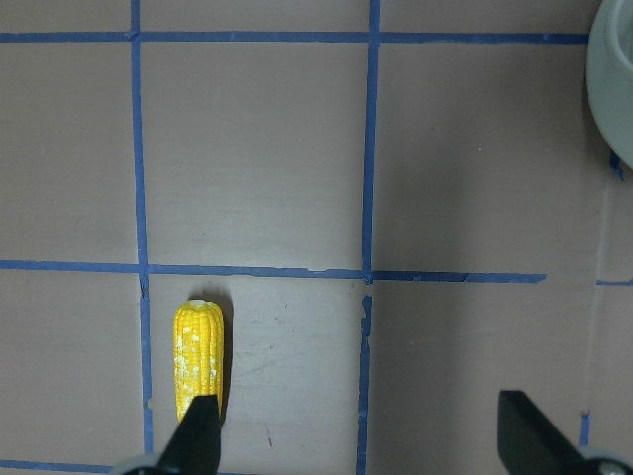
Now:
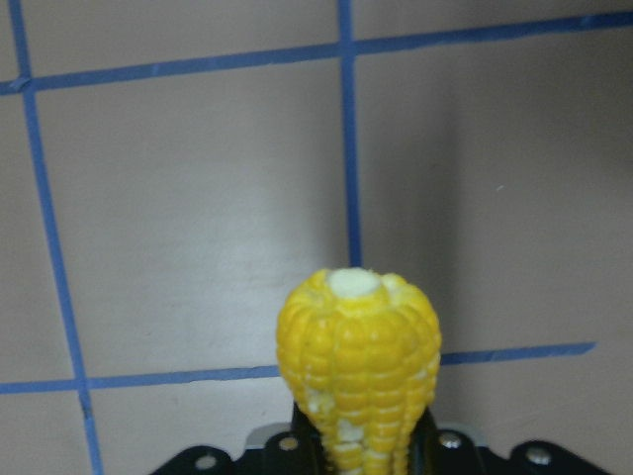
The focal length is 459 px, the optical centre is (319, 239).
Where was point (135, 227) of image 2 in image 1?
[203, 151]
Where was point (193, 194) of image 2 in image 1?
[250, 131]
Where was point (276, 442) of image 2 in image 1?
on the gripper
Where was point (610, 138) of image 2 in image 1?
[555, 122]
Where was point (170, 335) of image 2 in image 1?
[218, 237]
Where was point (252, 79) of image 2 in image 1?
[304, 51]
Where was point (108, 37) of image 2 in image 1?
[203, 8]
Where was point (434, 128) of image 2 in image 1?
[431, 101]
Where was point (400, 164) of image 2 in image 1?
[403, 125]
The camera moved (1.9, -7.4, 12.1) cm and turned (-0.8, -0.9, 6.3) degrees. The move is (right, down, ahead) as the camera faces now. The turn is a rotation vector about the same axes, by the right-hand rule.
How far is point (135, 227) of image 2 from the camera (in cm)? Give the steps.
Match in image 1: (203, 151)
Lens distortion: small
With the camera's turn undone = (203, 151) rotated by (0.8, 0.9, -6.3) degrees = (201, 158)
Parallax in y = 158 - 227 = -69 px
Pixels from centre = 158 - 239 = -81 px
Depth = (focal length × move down - pixels from centre × move ahead) / parallax = (459 × (-7.4) - (-81) × 12.1) / (-69) = (-3396.6 - (-980.1)) / (-69) = -2416.5 / (-69) = 35.0 cm
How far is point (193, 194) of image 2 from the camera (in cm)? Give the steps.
Match in image 1: (250, 131)
Lens distortion: small
With the camera's turn undone = (250, 131) rotated by (0.8, 0.9, -6.3) degrees = (245, 132)
Parallax in y = 132 - 194 = -62 px
Pixels from centre = 132 - 239 = -107 px
Depth = (focal length × move down - pixels from centre × move ahead) / parallax = (459 × (-7.4) - (-107) × 12.1) / (-62) = (-3396.6 - (-1294.7)) / (-62) = -2101.9 / (-62) = 33.9 cm
